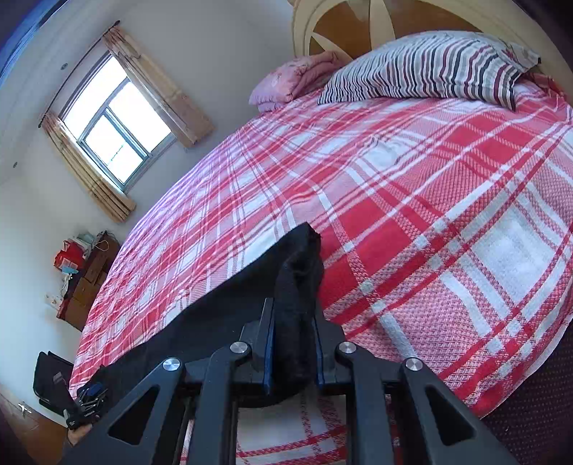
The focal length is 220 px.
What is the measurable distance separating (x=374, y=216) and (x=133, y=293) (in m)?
0.635

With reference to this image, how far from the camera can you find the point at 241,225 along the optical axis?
34.1 centimetres

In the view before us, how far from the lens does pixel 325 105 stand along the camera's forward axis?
60.4 cm

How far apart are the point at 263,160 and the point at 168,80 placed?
6.503ft

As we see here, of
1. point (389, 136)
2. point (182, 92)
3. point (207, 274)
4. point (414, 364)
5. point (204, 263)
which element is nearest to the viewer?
point (414, 364)

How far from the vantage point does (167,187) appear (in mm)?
2197

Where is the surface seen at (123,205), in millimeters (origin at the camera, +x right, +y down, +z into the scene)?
(-1904, -348, 2080)

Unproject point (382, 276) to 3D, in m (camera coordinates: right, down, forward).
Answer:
(0.052, 0.023, 0.110)

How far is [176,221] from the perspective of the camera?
0.650 meters

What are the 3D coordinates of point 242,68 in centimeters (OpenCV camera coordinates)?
(-43.9, -163.6, 172.7)

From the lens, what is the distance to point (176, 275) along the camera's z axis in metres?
0.388

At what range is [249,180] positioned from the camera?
0.496m

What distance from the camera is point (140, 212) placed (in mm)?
2231

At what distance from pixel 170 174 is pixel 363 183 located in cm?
243.5

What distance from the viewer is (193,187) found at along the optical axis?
2.823 feet

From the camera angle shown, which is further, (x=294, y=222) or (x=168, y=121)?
(x=168, y=121)

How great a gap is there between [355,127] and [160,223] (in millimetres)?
777

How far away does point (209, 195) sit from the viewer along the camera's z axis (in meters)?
0.610

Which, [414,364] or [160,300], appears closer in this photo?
[414,364]

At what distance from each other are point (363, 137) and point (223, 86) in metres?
2.124

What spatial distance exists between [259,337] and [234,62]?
240.4 centimetres

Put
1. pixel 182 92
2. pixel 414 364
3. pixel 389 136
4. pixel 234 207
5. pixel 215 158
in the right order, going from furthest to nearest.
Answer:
pixel 182 92 → pixel 215 158 → pixel 234 207 → pixel 389 136 → pixel 414 364

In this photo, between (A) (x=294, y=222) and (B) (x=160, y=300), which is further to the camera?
(B) (x=160, y=300)
